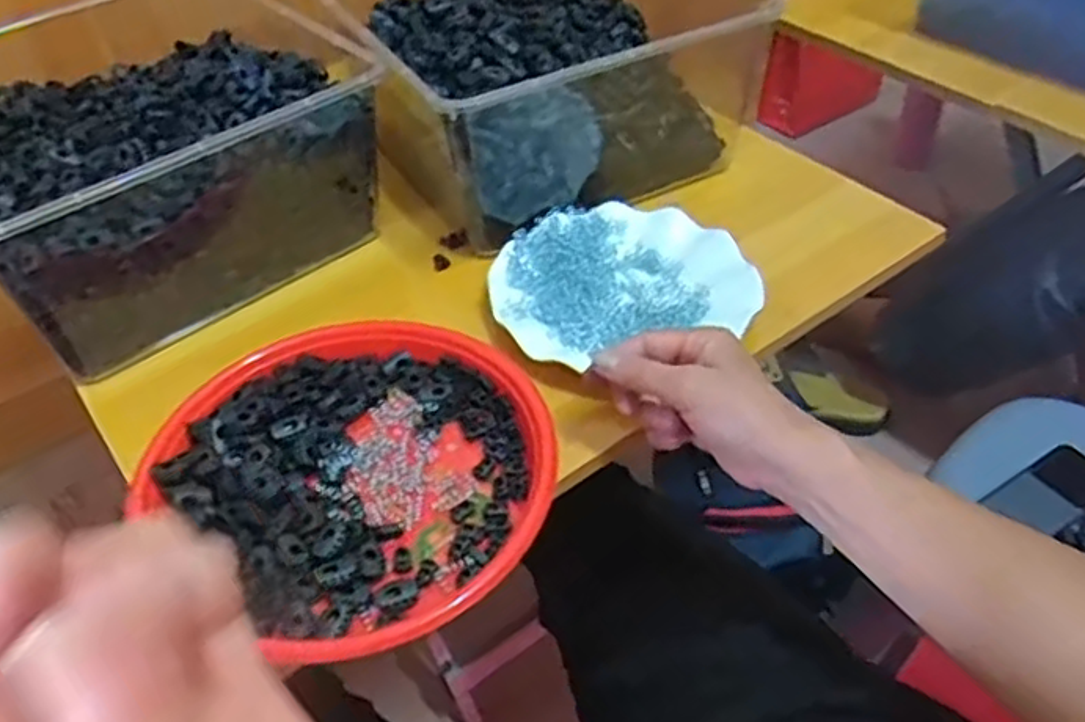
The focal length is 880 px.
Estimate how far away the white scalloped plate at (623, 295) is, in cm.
64.1
